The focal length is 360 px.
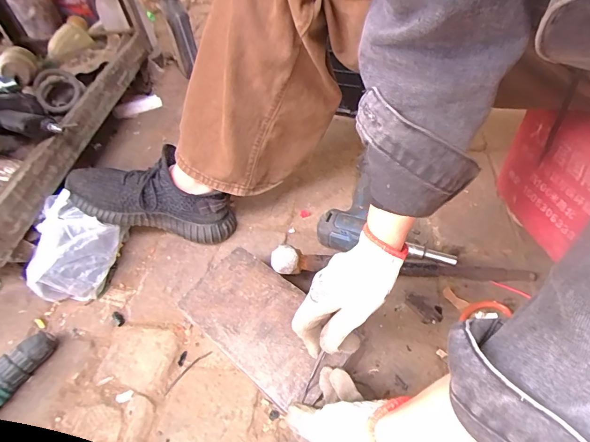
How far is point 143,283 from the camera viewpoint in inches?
22.76

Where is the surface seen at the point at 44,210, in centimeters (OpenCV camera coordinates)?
(-37.9, -1.5, 56.4)

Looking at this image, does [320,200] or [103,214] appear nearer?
[103,214]

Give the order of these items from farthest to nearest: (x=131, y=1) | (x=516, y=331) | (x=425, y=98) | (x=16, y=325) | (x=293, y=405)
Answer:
(x=131, y=1), (x=16, y=325), (x=293, y=405), (x=425, y=98), (x=516, y=331)

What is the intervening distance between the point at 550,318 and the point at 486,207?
17.98 inches

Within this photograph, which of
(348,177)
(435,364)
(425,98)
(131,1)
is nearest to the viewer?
(425,98)

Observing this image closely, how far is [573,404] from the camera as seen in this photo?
171mm

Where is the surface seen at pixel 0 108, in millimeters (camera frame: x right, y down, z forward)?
(-492, -188, 627)

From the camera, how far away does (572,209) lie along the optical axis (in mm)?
395

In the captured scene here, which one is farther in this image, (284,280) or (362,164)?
(362,164)

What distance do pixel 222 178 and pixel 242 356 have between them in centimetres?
25.3

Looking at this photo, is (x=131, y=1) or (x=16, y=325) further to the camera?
(x=131, y=1)

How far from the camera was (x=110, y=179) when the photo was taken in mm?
571

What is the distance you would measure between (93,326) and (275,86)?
42.7 cm

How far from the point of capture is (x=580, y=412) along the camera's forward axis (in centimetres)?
17.0

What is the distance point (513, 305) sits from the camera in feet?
1.569

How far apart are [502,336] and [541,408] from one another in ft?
0.165

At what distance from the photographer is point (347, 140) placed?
0.763m

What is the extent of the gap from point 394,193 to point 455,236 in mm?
278

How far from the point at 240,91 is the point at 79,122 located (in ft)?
1.287

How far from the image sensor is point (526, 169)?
457mm

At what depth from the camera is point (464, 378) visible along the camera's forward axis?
21.7cm

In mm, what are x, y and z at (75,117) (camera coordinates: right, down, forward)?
(-391, -186, 662)
